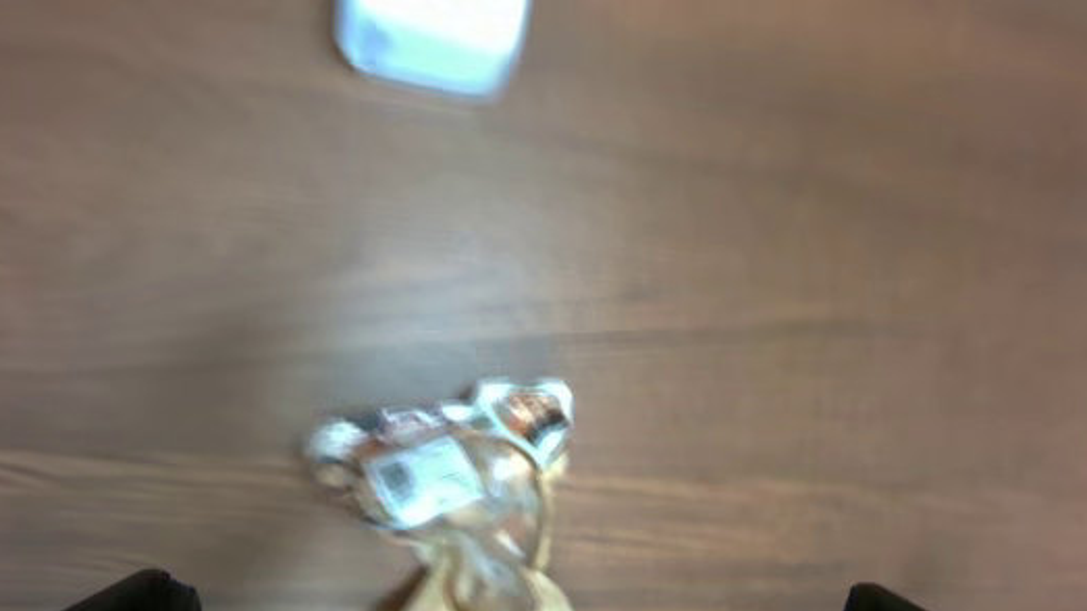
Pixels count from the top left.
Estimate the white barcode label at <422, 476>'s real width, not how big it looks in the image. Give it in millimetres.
55 mm.
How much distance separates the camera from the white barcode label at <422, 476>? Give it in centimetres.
36.5 cm.
